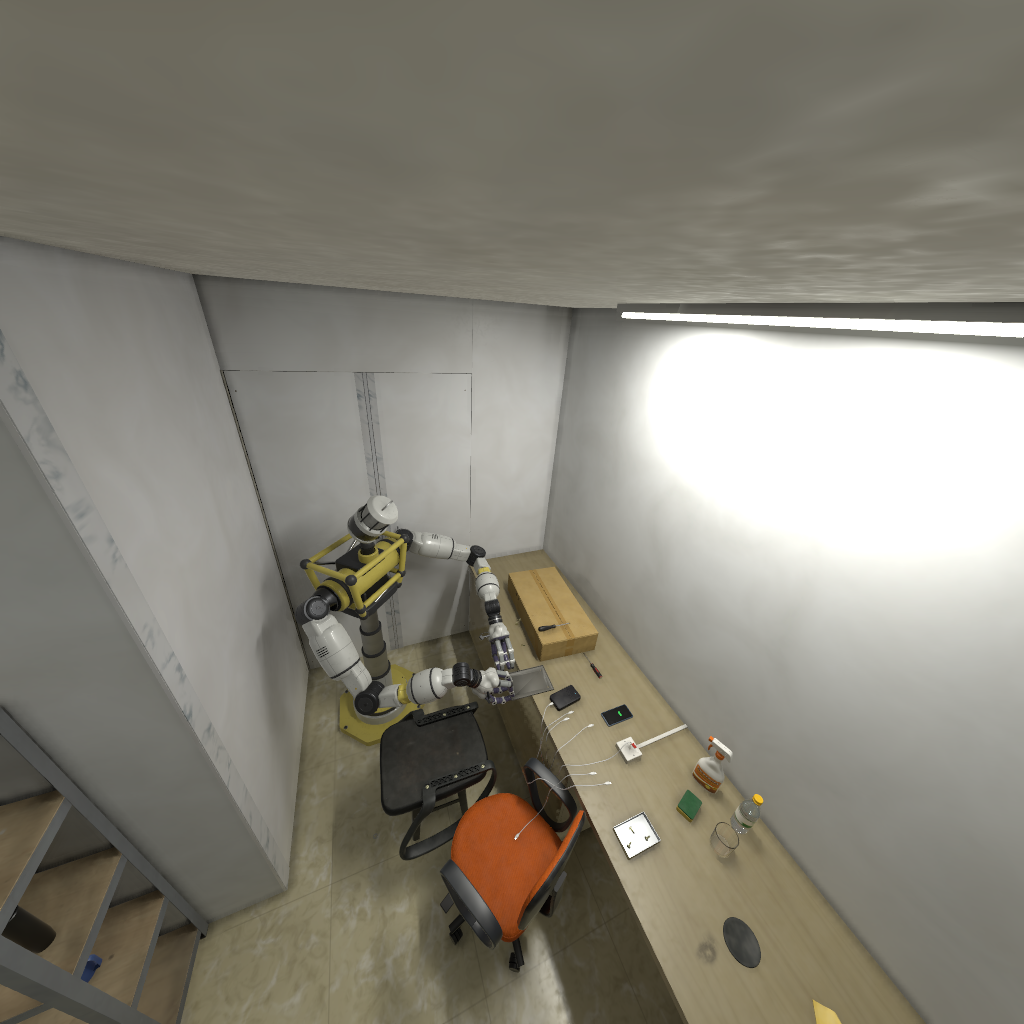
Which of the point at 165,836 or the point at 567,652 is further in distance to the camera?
the point at 567,652

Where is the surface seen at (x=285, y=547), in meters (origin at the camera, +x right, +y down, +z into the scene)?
(-1.446, 0.227, 2.322)

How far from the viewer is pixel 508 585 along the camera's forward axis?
2626 mm

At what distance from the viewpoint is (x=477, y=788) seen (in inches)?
86.70

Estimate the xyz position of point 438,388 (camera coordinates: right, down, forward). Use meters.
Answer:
(-0.448, -0.754, 2.220)

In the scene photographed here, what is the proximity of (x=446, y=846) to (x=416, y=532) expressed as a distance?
173.9 centimetres

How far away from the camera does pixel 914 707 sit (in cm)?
101.1

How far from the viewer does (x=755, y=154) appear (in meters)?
0.174

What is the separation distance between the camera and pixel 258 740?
5.459ft

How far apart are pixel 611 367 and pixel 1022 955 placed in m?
2.302

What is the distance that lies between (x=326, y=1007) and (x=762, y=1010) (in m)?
1.645

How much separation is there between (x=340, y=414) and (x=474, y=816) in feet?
7.187

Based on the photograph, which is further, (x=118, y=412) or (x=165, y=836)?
(x=165, y=836)

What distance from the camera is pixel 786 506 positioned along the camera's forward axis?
125.8 centimetres

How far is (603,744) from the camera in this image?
172.4 cm

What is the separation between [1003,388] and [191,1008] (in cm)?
334.8

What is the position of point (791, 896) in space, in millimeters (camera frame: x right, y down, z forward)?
(997, 1372, 1298)

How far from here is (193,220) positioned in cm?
42.9

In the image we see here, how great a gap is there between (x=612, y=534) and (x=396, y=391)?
1.541 metres

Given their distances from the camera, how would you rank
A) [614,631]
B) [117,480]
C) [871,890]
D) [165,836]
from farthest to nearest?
[614,631]
[165,836]
[871,890]
[117,480]

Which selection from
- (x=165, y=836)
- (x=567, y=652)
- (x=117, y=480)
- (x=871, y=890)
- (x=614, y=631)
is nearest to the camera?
(x=117, y=480)

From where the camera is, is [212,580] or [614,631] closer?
[212,580]

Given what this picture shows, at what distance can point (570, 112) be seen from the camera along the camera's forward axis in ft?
0.492
